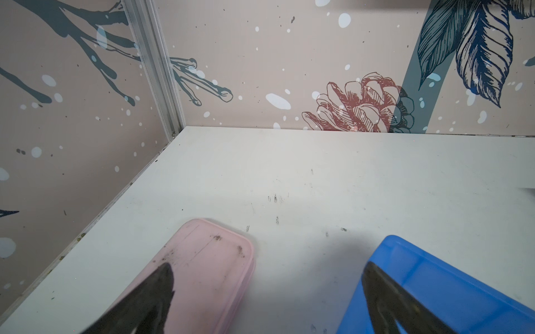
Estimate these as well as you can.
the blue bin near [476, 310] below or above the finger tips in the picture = below
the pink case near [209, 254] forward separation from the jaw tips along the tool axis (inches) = 2.4
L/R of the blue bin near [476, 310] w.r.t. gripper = right
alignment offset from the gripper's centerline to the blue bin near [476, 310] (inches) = right by 6.1 and down by 2.5
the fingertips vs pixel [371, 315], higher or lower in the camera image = higher
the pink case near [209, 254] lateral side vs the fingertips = left
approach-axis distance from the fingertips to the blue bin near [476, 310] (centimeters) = 1.5
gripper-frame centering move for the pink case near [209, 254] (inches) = left by 2.2 and down by 2.6
